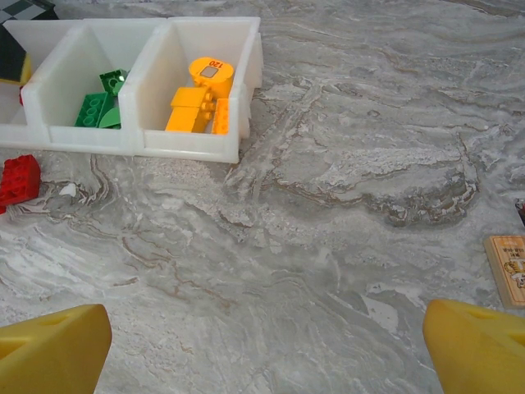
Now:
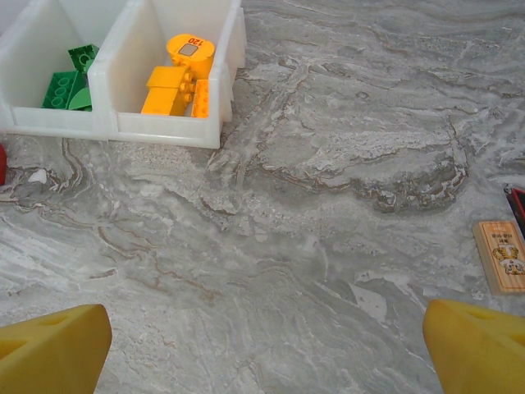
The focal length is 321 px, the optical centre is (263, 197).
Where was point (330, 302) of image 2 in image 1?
[342, 312]
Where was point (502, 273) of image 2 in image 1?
[514, 287]
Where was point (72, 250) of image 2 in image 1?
[98, 259]
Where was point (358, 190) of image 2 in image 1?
[370, 204]
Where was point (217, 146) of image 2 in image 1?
[236, 161]
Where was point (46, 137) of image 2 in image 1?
[76, 153]
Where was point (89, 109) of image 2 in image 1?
[118, 127]
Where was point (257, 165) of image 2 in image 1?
[272, 180]
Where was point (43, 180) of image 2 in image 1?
[73, 194]
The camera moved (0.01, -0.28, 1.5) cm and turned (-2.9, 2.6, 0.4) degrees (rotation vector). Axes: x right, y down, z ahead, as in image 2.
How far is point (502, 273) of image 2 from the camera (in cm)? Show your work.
In image 1: (514, 287)
Lens distortion: small
Without the rotation = (514, 287) rotated by (2.9, -2.6, -0.4) degrees = (489, 265)
Disparity in x = 489 - 502 = -13 px
Pixels from centre = 489 - 263 = 226 px
Depth = (focal length × move right - pixels from centre × move ahead) / disparity = (321 × 0.01 - 226 × 1.5) / (-13) = (3.21 - 339) / (-13) = -335.79 / (-13) = 25.8 cm
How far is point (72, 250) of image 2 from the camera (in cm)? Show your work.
In image 1: (98, 259)
Lens distortion: small
Without the rotation = (98, 259) rotated by (2.9, -2.6, -0.4) degrees = (81, 245)
Disparity in x = 81 - 72 = 9 px, too small to triangulate
Depth by eye ≈ 30.4 cm
